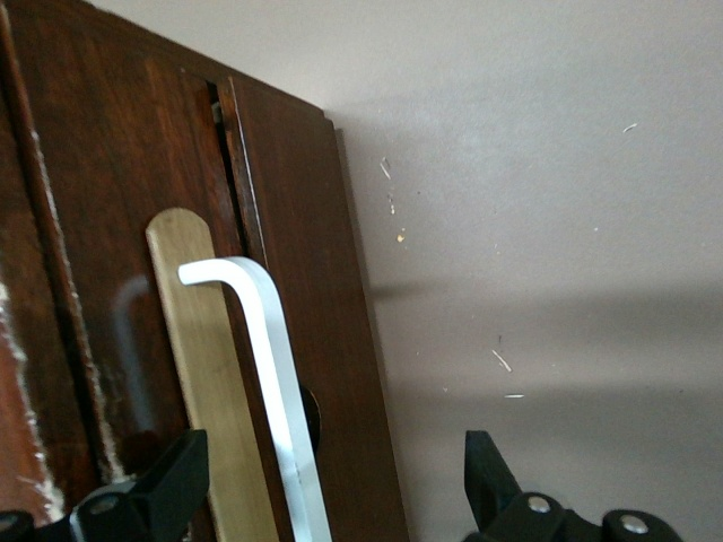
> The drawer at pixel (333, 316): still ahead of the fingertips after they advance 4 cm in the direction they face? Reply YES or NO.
YES
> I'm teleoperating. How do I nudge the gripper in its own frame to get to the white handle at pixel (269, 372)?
Move the gripper 2.2 cm left, 3.1 cm up and 1.3 cm back.
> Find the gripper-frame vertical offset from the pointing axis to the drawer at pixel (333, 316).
3.2 cm up.
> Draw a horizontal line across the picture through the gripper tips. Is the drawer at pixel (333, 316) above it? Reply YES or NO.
YES.
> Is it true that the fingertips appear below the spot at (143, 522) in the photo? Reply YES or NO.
NO.
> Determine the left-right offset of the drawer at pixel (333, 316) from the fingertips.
About 0.7 cm left.
